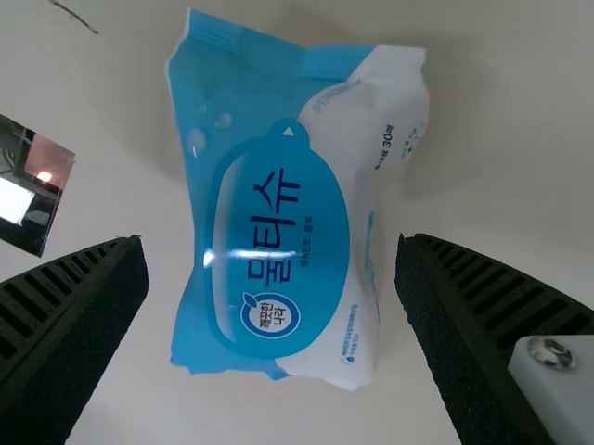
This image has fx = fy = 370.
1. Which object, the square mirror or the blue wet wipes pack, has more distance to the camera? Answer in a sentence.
The more distant is the square mirror.
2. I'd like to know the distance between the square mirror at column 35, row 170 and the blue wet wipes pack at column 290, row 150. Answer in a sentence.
They're about 13.7 cm apart.
